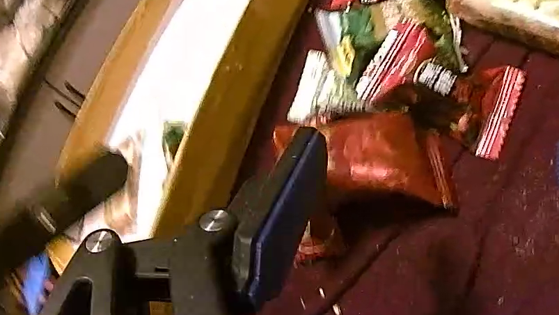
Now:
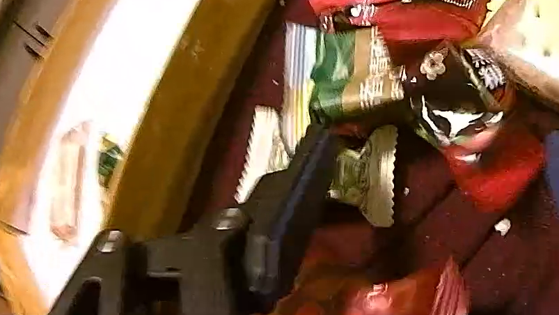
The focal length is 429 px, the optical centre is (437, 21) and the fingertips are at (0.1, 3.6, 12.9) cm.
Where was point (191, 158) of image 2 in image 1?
[241, 135]
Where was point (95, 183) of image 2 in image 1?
[156, 169]
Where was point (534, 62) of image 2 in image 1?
[489, 1]
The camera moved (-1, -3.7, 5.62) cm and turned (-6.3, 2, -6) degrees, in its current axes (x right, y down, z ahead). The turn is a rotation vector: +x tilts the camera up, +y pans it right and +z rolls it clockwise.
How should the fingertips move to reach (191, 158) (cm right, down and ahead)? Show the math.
In image 1: (241, 135)
Lens distortion: too large to triangulate
Depth ≈ 15.6 cm
Right of the camera ≈ -10.6 cm
Down from the camera ≈ 5.9 cm
Offset = (right, down, depth) - fingertips = (-10.6, 5.9, 15.6) - (0.1, 3.6, 12.9) = (-10.7, 2.3, 2.7) cm
Would closing now pinch that exact spot? no
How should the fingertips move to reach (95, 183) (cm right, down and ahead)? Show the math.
In image 1: (156, 169)
Lens distortion: too large to triangulate
Depth ≈ 18.5 cm
Right of the camera ≈ -20.9 cm
Down from the camera ≈ 9.9 cm
Offset = (right, down, depth) - fingertips = (-20.9, 9.9, 18.5) - (0.1, 3.6, 12.9) = (-21.0, 6.3, 5.6) cm
Would closing now pinch that exact spot? no
